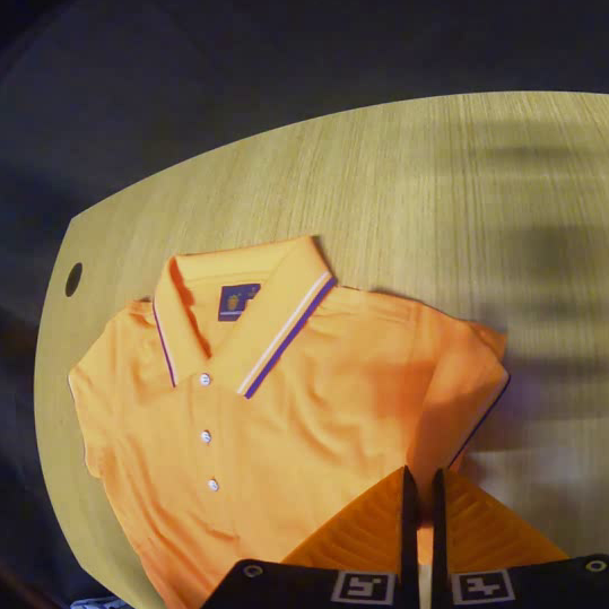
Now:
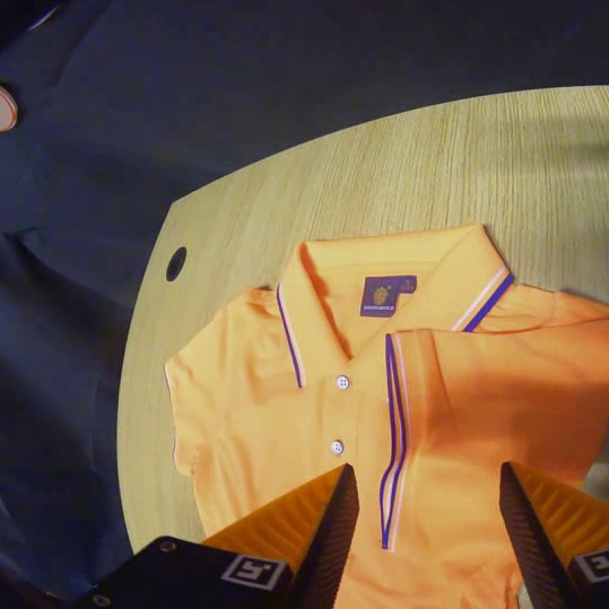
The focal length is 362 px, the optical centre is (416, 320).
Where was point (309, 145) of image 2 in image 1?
[186, 162]
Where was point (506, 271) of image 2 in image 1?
[329, 276]
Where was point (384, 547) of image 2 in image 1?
[258, 527]
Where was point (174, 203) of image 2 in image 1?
[72, 221]
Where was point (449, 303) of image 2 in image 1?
[281, 306]
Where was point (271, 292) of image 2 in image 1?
[149, 303]
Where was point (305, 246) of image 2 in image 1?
[175, 260]
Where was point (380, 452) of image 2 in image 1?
[237, 438]
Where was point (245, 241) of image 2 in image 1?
[130, 255]
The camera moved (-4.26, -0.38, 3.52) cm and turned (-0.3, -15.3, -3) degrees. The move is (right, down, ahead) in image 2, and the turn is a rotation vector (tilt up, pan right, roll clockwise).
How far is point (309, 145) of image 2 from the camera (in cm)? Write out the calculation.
Same point in image 1: (186, 162)
Lens distortion: too large to triangulate
Estimated depth: about 33.3 cm
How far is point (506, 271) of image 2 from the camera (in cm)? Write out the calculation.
Same point in image 1: (329, 276)
Lens distortion: too large to triangulate
Estimated depth: about 20.2 cm
